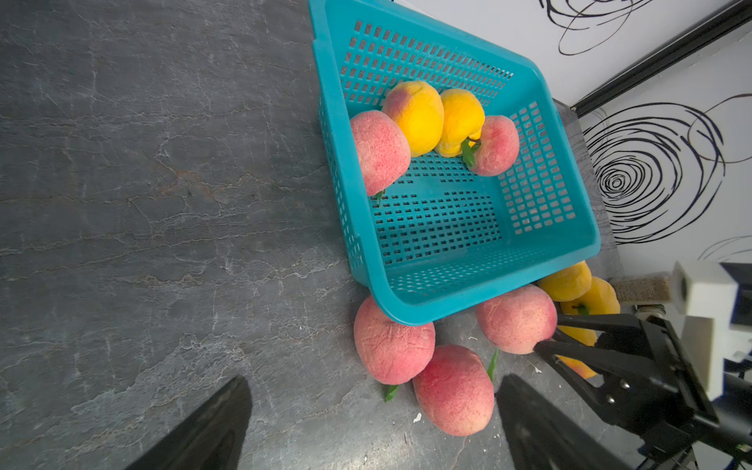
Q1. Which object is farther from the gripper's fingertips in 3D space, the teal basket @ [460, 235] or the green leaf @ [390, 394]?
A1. The teal basket.

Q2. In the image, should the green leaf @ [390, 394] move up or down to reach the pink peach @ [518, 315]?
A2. Up.

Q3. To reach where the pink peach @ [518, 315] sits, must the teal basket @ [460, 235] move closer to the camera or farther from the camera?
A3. Closer.

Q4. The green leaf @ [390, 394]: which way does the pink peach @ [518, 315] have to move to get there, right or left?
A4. Left.

